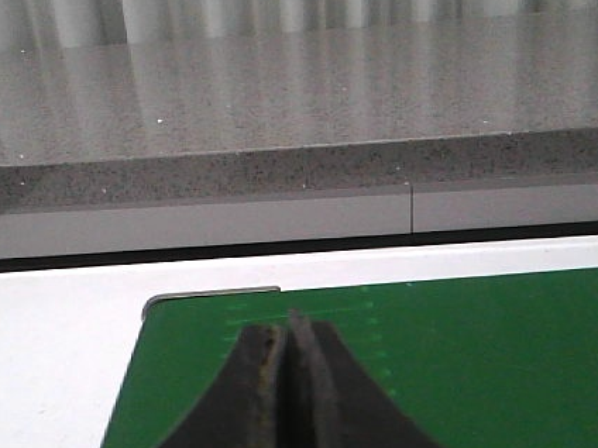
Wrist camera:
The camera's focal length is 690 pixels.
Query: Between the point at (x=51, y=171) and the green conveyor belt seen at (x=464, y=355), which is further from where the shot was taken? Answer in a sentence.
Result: Of the two, the green conveyor belt seen at (x=464, y=355) and the point at (x=51, y=171), the farther is the point at (x=51, y=171).
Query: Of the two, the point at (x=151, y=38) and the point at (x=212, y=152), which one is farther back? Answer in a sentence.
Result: Of the point at (x=151, y=38) and the point at (x=212, y=152), the one farther from the camera is the point at (x=151, y=38).
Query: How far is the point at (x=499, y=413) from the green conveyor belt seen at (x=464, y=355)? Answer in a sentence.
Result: The estimated distance from the green conveyor belt seen at (x=464, y=355) to the point at (x=499, y=413) is 4.2 cm.
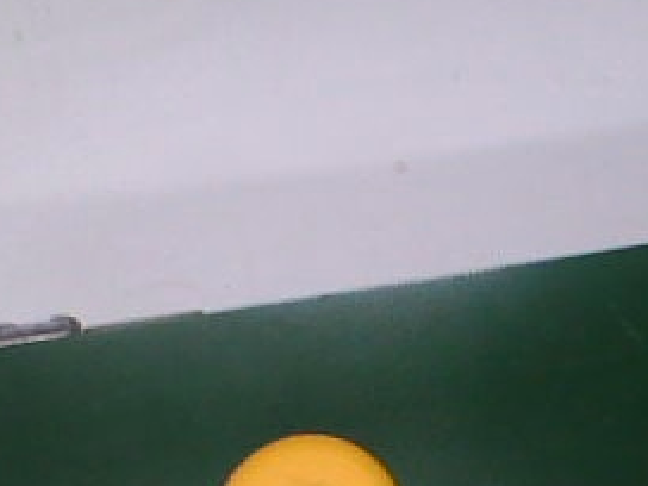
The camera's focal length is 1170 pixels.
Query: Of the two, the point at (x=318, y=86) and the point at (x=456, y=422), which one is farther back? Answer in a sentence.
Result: Of the point at (x=318, y=86) and the point at (x=456, y=422), the one farther from the camera is the point at (x=318, y=86).
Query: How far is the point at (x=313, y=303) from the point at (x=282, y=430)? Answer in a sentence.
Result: The estimated distance from the point at (x=282, y=430) to the point at (x=313, y=303) is 3.6 cm.
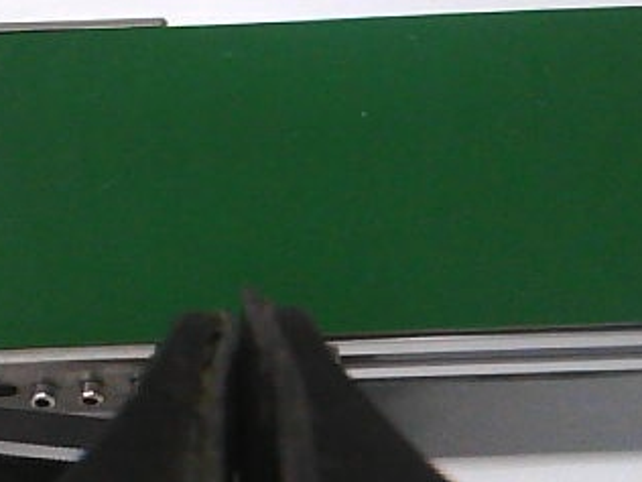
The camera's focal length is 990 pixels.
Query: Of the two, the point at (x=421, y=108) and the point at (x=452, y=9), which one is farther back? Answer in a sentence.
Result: Of the point at (x=421, y=108) and the point at (x=452, y=9), the one farther from the camera is the point at (x=452, y=9).
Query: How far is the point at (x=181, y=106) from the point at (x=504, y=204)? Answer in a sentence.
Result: The estimated distance from the point at (x=504, y=204) to the point at (x=181, y=106) is 11.9 cm.
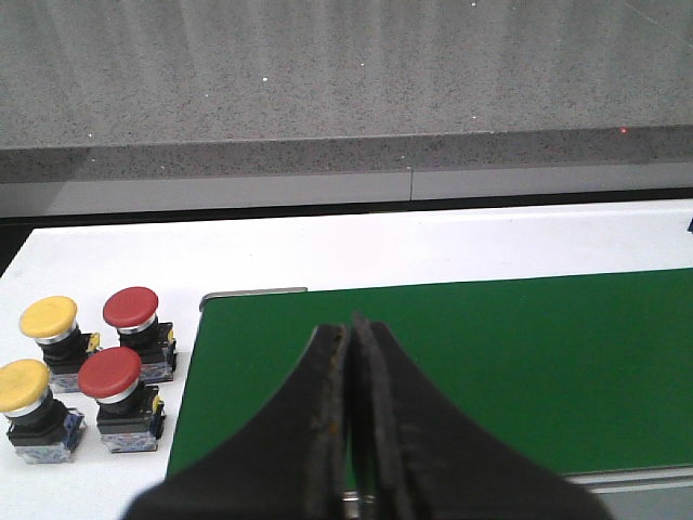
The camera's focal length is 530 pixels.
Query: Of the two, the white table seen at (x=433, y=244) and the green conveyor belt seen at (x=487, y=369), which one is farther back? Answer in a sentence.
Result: Of the white table seen at (x=433, y=244) and the green conveyor belt seen at (x=487, y=369), the one farther from the camera is the white table.
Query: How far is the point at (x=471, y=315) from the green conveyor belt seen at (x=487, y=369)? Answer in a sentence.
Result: The estimated distance from the green conveyor belt seen at (x=487, y=369) to the point at (x=471, y=315) is 4.6 cm.
